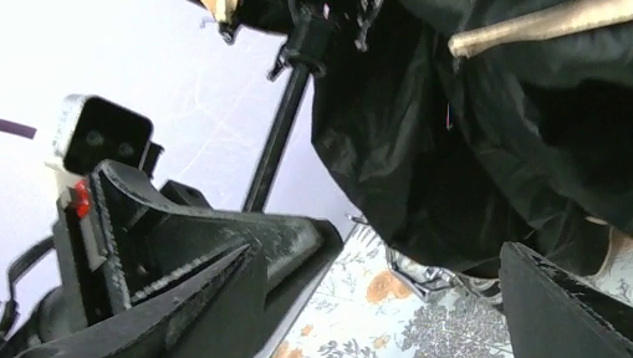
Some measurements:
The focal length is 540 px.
From where the picture was taken, pixel 286,267 is about 0.202 m away.
In this image, the depth of pixel 491,292 is roughly 0.425 m.
Of the pair pixel 103,127 and pixel 519,357, the one farther out is pixel 103,127.
Checking pixel 207,172 against pixel 490,221, the one with less depth is pixel 490,221.
The real-world distance between pixel 491,292 and pixel 207,172 is approximately 0.433 m.
In camera coordinates, pixel 583,317 has a depth of 0.084 m.
